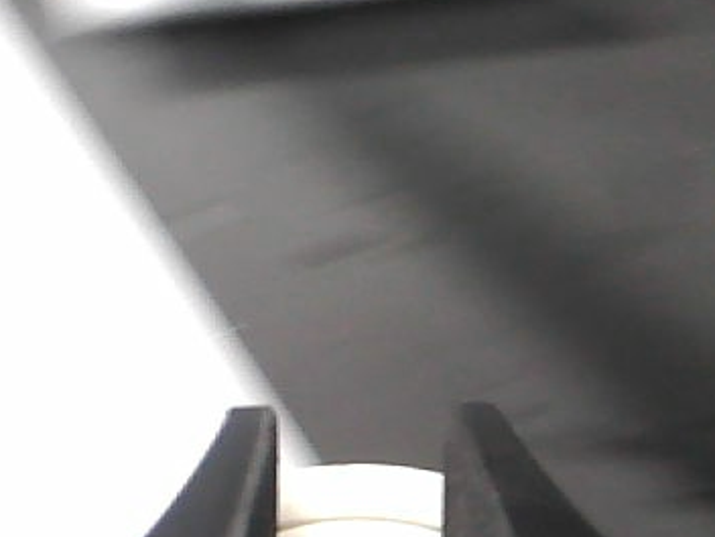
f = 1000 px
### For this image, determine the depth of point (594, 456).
About 41.0 centimetres.

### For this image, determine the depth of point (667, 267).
About 52.0 centimetres.

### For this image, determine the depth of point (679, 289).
About 50.6 centimetres.

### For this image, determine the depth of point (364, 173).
About 57.4 centimetres.

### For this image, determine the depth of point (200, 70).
About 67.0 centimetres.

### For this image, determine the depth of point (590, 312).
About 48.6 centimetres.

